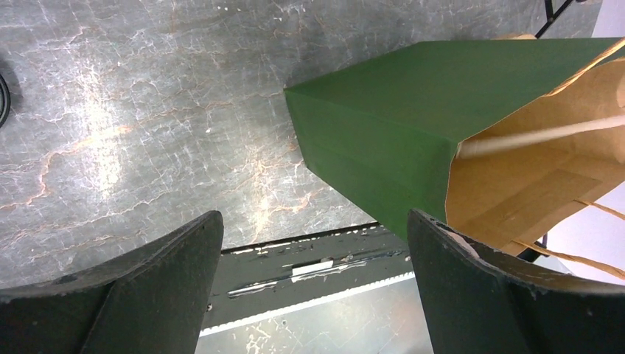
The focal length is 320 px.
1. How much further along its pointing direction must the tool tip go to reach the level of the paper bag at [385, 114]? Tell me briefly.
9.4 centimetres forward.
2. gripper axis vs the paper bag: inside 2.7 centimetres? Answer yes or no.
no
